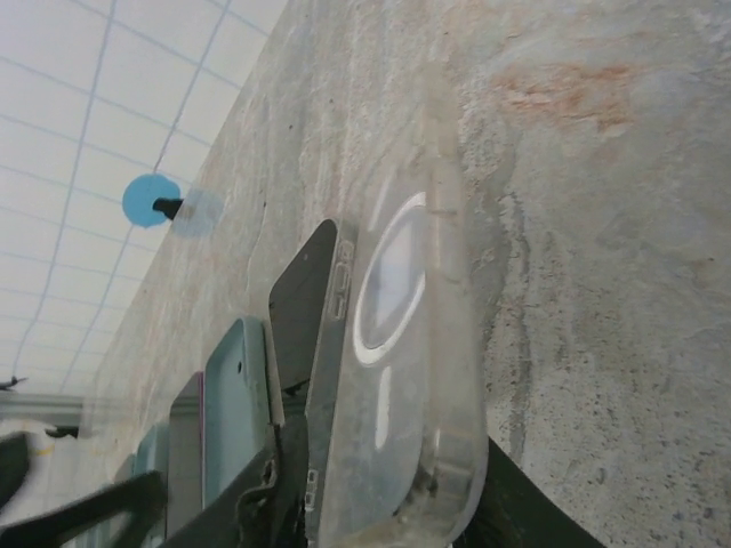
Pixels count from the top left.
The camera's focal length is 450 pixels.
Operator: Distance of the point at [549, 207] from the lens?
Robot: 13 centimeters
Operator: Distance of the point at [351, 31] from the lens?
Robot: 26 centimeters
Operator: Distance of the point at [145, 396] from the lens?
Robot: 46 centimeters
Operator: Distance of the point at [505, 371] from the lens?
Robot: 13 centimeters
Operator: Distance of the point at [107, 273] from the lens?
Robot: 61 centimeters
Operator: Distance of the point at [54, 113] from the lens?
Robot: 43 centimeters
